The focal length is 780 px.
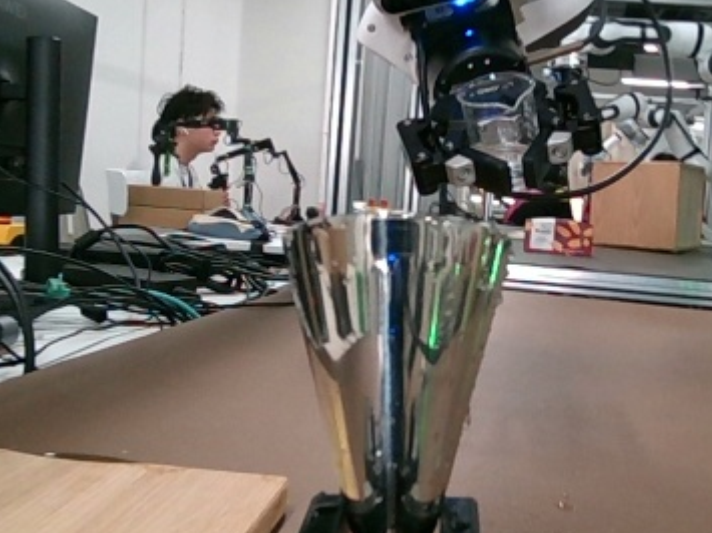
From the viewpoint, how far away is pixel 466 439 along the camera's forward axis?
55.0 centimetres

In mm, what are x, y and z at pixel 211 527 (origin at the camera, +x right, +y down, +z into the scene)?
(-64, 117, 360)

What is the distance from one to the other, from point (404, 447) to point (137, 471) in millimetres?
327

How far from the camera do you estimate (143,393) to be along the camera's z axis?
0.63 metres

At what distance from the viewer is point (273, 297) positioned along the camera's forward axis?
1.18 meters

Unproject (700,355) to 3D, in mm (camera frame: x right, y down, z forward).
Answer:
(420, 109, 907)

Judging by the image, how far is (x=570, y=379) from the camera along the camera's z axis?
2.442 ft

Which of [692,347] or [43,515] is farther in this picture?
[692,347]

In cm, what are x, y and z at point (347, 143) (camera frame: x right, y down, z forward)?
(-1.2, -23.4, 148.1)

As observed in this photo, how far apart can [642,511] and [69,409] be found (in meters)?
0.40

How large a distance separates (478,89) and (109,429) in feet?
1.09

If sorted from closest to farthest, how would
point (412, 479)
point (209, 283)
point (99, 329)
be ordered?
point (412, 479) → point (99, 329) → point (209, 283)

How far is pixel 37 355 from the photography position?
0.75m

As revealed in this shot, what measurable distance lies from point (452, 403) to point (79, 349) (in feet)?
2.40

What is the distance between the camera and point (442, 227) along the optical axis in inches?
5.02

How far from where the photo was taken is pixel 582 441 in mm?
560

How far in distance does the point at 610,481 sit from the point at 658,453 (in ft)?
0.26

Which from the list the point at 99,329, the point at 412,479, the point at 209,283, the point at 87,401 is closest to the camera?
the point at 412,479

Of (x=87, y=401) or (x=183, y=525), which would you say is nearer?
(x=183, y=525)

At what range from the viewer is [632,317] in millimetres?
1178

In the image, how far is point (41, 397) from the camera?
60.9 cm

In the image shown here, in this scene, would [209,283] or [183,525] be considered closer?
[183,525]

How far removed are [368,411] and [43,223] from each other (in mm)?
984
